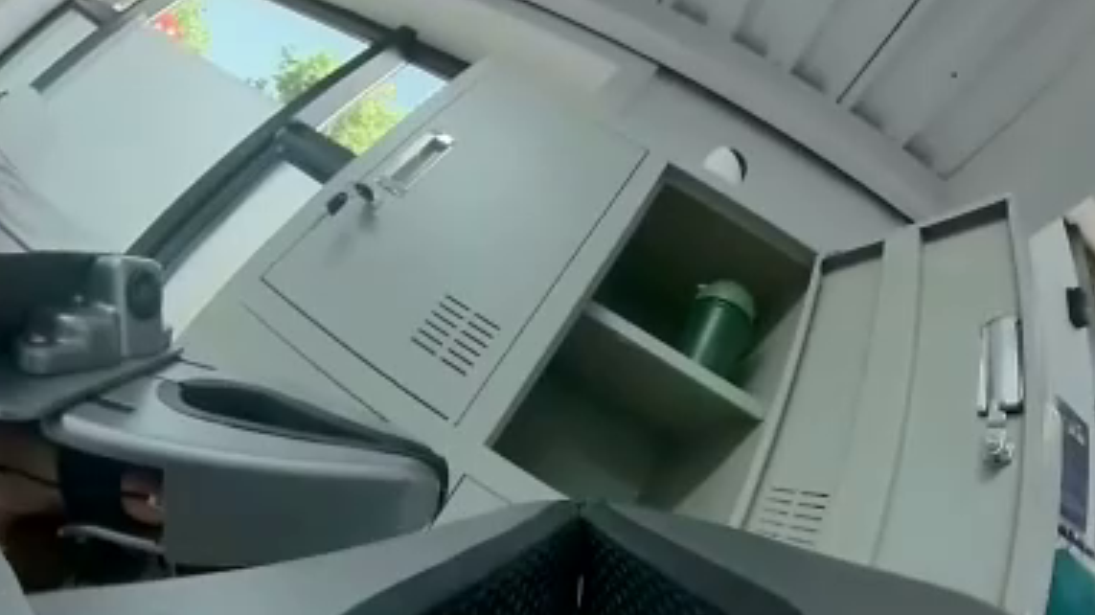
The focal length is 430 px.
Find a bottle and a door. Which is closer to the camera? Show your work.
Bottle: pixel (725, 320), depth ≈ 54.5 cm
Door: pixel (929, 386), depth ≈ 30.6 cm
Compare the depths: 30.6 < 54.5
Answer: door
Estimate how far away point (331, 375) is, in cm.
36.0
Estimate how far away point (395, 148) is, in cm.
48.4
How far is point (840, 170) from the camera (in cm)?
132.3
